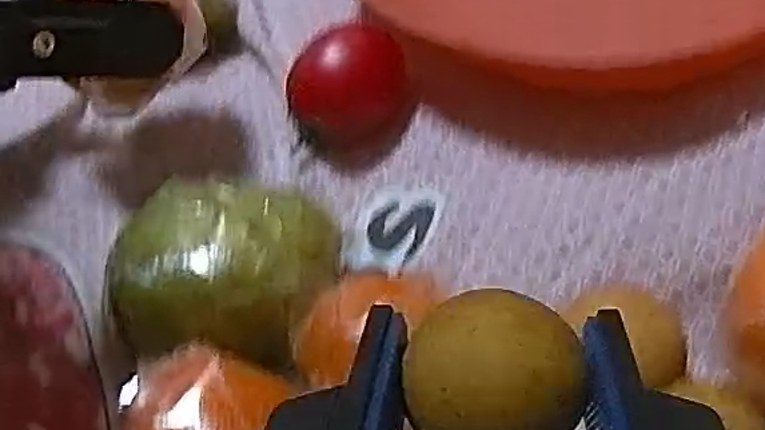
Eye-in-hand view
Query: To carry something from the tomato seen at column 350, row 88 over to the small yellow-brown fruit seen at column 490, row 365, which direction in the camera image does the arm travel, left or right?
Result: right
Query: If a robot told to pick up whichever of the small yellow-brown fruit seen at column 490, row 365 or the tomato seen at column 350, row 88 is on the left grabbed the wrong one, which did it grab?
Result: the small yellow-brown fruit
